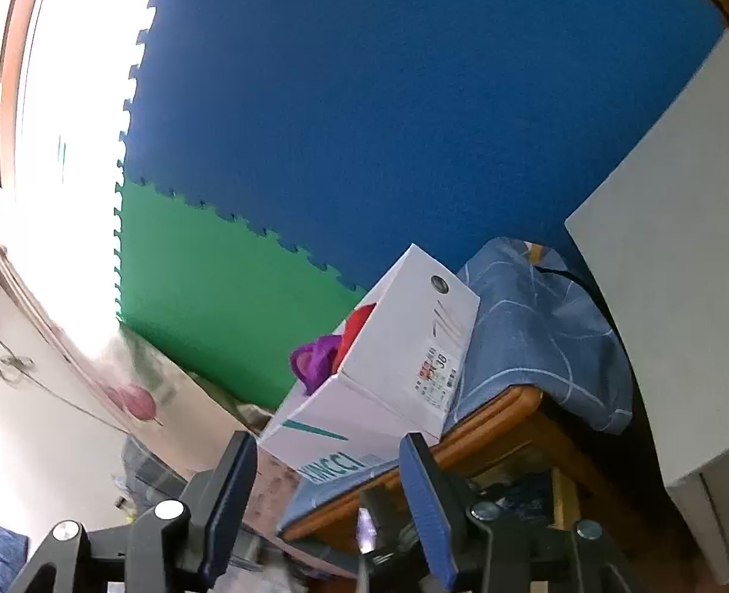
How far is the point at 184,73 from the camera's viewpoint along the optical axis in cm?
50.0

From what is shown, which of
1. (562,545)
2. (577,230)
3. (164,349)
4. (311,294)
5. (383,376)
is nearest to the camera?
(562,545)

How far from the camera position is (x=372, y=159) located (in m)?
0.592

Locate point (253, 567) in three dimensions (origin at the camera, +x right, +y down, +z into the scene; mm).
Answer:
(-380, 959, 999)

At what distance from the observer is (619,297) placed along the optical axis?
0.820 feet

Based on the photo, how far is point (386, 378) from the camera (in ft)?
1.019

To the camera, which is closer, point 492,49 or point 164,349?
point 492,49

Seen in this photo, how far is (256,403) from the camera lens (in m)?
1.104

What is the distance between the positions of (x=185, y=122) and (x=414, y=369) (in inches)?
23.36

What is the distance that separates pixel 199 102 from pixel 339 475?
2.128 feet

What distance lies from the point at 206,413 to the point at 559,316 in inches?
36.59

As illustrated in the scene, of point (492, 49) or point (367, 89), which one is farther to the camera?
point (367, 89)

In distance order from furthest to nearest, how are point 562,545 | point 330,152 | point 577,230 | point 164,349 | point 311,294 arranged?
point 164,349 > point 311,294 > point 330,152 > point 577,230 > point 562,545

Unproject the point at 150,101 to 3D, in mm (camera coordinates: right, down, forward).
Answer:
(-383, -383, 530)

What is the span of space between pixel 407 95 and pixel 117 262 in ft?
2.732

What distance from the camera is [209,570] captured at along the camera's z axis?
0.057 meters

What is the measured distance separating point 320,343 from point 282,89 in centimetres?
42.0

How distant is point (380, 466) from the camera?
35.5 cm

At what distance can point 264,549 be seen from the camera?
3.226ft

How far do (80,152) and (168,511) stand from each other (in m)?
1.509

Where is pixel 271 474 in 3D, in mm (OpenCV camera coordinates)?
(-254, 494, 912)

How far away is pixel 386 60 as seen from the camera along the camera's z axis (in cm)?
48.2
